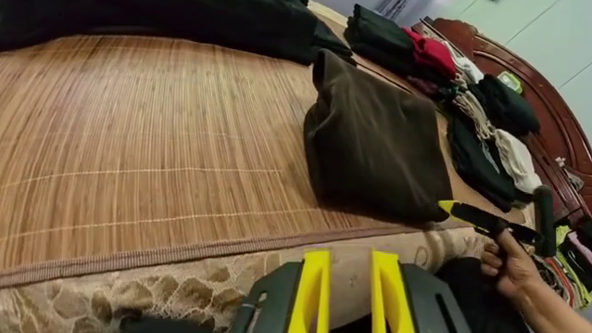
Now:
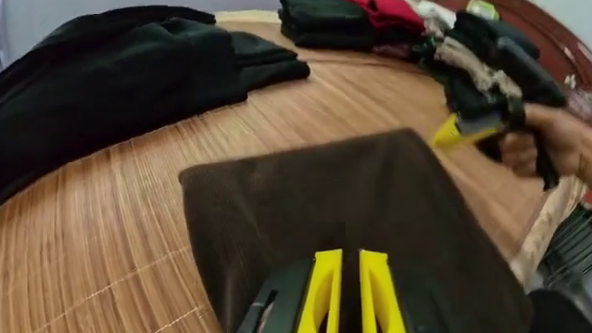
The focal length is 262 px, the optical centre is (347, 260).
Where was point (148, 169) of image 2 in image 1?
[240, 70]
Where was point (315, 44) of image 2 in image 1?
[365, 54]
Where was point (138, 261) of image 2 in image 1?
[225, 104]
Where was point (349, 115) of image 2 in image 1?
hidden
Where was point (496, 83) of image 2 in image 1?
[493, 137]
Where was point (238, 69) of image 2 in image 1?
[312, 44]
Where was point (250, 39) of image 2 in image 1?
[325, 28]
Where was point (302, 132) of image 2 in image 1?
hidden
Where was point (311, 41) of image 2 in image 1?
[364, 50]
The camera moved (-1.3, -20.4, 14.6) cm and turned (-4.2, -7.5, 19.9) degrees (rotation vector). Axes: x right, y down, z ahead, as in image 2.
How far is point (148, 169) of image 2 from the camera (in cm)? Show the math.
Same point in image 1: (240, 70)
Lens distortion: too large to triangulate
Depth by eye ≈ 28.5 cm
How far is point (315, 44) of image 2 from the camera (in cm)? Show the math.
Same point in image 1: (365, 54)
Lens distortion: too large to triangulate
Depth by eye ≈ 73.1 cm
